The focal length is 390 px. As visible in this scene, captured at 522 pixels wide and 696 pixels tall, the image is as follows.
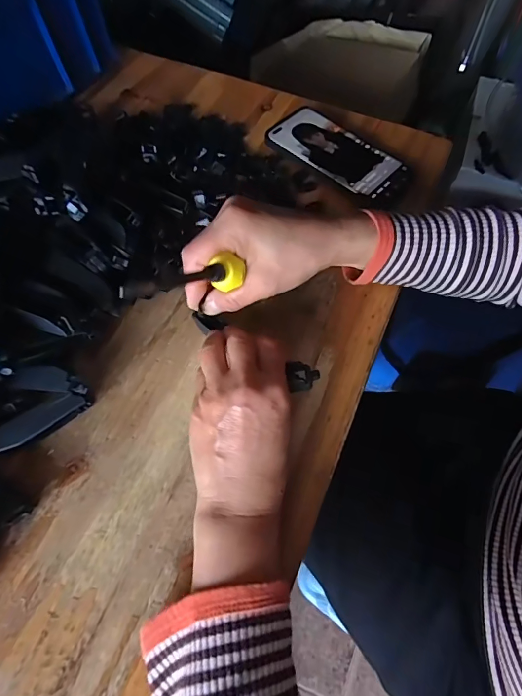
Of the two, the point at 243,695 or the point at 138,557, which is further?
the point at 138,557

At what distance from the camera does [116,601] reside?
260 mm

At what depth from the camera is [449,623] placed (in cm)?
30.8

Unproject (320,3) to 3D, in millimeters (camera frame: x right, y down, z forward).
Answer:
(233, -1324, 1431)

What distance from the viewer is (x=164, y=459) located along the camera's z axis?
299 millimetres

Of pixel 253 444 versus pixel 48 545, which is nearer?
pixel 253 444

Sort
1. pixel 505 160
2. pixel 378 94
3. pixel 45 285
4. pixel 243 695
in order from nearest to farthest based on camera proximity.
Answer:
pixel 243 695 → pixel 45 285 → pixel 505 160 → pixel 378 94

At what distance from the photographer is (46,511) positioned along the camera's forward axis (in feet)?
0.941

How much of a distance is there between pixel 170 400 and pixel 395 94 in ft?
3.093

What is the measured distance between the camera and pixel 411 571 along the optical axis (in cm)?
32.9

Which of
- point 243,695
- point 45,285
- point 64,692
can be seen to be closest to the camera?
point 243,695

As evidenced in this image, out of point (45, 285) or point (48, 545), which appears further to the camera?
point (45, 285)

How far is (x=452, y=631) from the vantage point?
1.004 feet

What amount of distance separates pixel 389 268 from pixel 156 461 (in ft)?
0.762

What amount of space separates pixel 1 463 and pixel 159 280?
0.181 metres

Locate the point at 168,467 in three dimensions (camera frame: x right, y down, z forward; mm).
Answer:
(-65, 86, 296)

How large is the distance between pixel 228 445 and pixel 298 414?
0.079m

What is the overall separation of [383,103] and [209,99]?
63.1cm

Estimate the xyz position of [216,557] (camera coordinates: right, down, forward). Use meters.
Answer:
(-0.023, 0.113, 0.222)

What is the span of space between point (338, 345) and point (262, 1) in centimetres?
114.7

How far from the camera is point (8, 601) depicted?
0.264 meters

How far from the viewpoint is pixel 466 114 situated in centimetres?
98.1

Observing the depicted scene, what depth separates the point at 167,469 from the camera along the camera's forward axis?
296 mm
